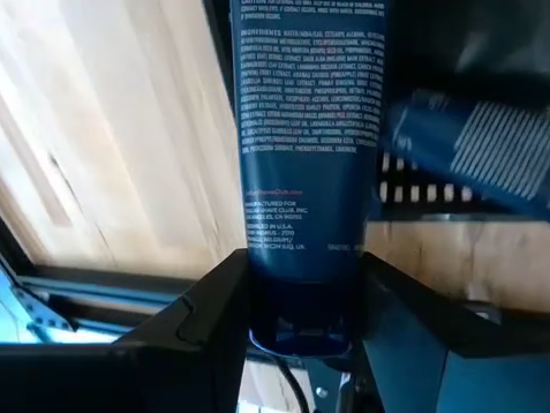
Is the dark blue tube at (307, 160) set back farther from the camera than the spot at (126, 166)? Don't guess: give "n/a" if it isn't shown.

Nope.

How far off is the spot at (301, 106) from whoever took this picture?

8 cm.

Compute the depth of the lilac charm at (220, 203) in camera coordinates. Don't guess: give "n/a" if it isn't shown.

n/a

